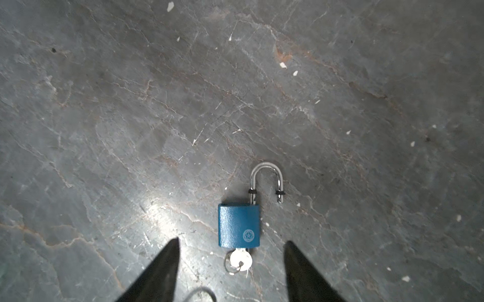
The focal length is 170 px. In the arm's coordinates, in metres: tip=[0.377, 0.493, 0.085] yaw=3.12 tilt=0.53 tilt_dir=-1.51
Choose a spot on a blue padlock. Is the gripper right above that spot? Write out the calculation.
Blue padlock: at (239, 226)
Where the gripper would land: (232, 216)
Gap right in the picture ≈ 0.005 m
Gap up in the picture ≈ -0.008 m
Picture right, in the arm's axes = (cos(yaw), sin(yaw)) = (cos(3.12), sin(3.12)) = (-1.000, 0.022)
Picture up, in the arm's axes = (-sin(yaw), cos(yaw)) = (-0.022, -1.000)
Move = gap right × picture right + gap up × picture up = 0.005 × (-1.000, 0.022) + (-0.008) × (-0.022, -1.000) = (-0.005, 0.008) m
Target = tip + move = (0.377, 0.493) + (-0.005, 0.008) = (0.372, 0.501) m
Distance to move = √((-0.005)² + 0.008²) = 0.009 m
Lined up (within 0.02 m)? 0.009 < 0.02, so yes
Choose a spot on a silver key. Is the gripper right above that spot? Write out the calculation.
Silver key: at (241, 260)
Where the gripper would land: (232, 216)
Gap right in the picture ≈ 0.007 m
Gap up in the picture ≈ -0.038 m
Picture right, in the arm's axes = (cos(yaw), sin(yaw)) = (cos(3.12), sin(3.12)) = (-1.000, 0.022)
Picture up, in the arm's axes = (-sin(yaw), cos(yaw)) = (-0.022, -1.000)
Move = gap right × picture right + gap up × picture up = 0.007 × (-1.000, 0.022) + (-0.038) × (-0.022, -1.000) = (-0.006, 0.038) m
Target = tip + move = (0.377, 0.493) + (-0.006, 0.038) = (0.371, 0.531) m
Distance to move = √((-0.006)² + 0.038²) = 0.038 m
Lined up (within 0.02 m)? 0.038 ≥ 0.02, so no
